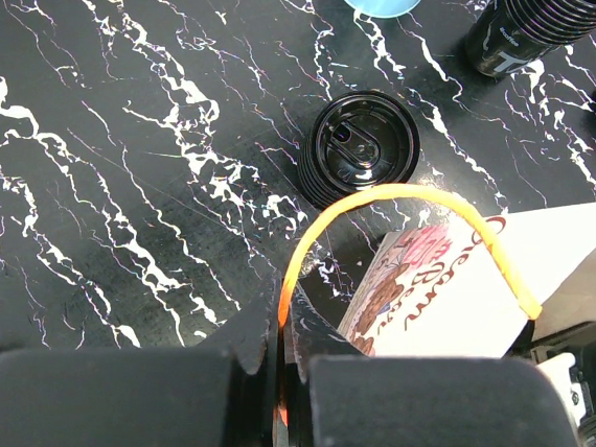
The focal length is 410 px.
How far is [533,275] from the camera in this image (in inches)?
6.22

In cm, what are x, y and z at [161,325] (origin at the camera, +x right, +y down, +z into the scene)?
(-12.7, 9.5, 37.4)

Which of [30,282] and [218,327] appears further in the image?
[30,282]

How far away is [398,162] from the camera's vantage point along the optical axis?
0.34 meters

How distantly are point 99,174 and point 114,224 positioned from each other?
0.05 meters

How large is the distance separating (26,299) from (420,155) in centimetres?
40.3

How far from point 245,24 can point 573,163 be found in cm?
37.6

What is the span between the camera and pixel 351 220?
0.41 meters

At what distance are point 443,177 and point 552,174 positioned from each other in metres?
0.12

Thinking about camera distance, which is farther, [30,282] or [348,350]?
[30,282]

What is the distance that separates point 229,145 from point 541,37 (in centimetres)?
28.6

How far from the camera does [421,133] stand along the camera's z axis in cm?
42.4

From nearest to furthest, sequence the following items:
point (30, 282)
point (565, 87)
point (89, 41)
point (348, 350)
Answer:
1. point (348, 350)
2. point (30, 282)
3. point (89, 41)
4. point (565, 87)

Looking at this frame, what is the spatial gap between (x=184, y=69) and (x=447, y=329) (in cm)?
34.7

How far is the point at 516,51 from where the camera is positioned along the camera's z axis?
1.229 feet

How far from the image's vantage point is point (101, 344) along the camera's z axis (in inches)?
14.40

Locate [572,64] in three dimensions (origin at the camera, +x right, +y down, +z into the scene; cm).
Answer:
(30.1, -17.5, 45.3)

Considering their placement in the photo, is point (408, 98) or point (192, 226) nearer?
point (192, 226)

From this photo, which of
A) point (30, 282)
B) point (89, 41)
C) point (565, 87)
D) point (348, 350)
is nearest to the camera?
point (348, 350)

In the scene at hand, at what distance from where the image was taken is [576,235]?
0.518 feet

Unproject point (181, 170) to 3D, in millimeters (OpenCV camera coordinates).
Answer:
(-112, -51, 391)

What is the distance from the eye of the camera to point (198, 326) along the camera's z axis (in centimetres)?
37.7

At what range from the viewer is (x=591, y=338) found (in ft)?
0.60
